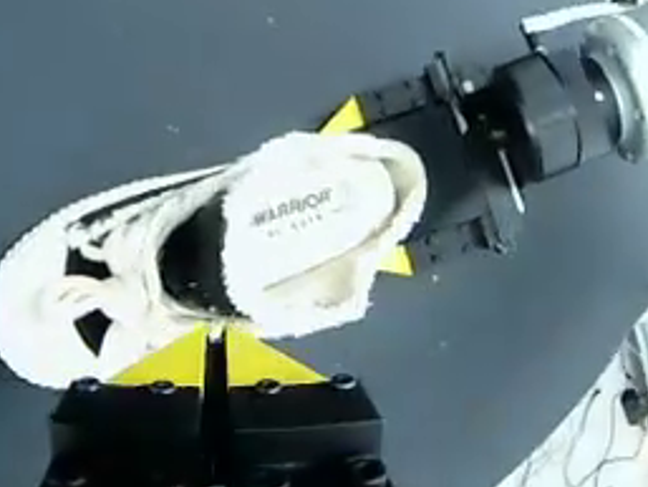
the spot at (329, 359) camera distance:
13.5 in
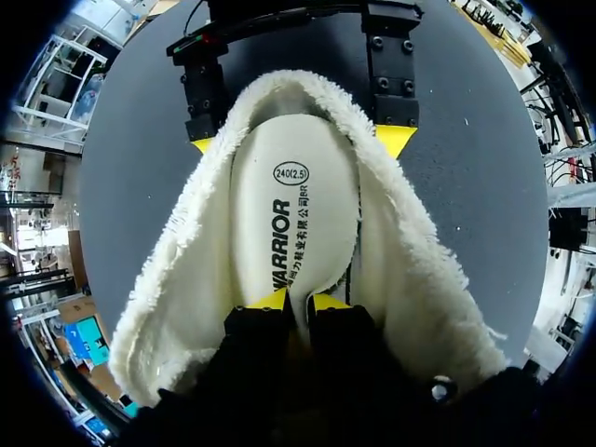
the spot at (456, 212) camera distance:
3.9 in
